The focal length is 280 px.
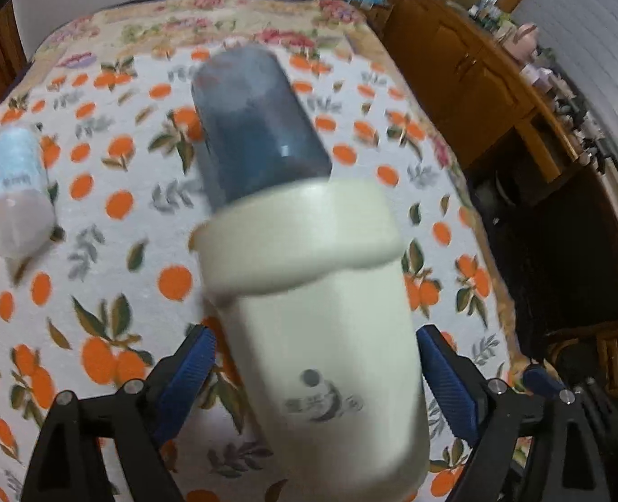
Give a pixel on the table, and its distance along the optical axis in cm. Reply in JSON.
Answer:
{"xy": [104, 278], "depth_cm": 13.2}

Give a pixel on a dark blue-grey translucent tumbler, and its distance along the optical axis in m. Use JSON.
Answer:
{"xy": [258, 129], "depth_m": 0.127}

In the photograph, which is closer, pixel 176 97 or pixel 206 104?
pixel 206 104

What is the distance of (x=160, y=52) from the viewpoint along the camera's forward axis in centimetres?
20.2

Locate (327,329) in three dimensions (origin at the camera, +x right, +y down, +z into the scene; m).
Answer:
(0.006, 0.025, 0.085)

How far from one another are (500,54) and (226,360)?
1.438 m

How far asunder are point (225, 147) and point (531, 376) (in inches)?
8.82

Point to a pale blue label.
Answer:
(16, 158)

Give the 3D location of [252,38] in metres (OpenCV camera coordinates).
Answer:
(-0.180, -0.663, 0.664)

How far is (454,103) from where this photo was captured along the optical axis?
3.595ft

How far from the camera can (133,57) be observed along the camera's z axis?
0.192m

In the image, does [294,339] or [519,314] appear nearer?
[294,339]

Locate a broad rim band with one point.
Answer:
(303, 241)

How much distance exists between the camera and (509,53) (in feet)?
2.739

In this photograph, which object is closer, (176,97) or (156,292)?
(156,292)

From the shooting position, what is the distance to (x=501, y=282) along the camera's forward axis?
1.855 ft

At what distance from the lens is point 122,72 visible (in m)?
0.183

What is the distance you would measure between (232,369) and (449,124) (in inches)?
57.48

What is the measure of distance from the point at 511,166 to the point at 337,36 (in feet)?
3.367

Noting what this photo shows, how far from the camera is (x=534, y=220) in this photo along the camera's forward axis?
22.33 inches

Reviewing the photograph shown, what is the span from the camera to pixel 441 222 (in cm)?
22.0
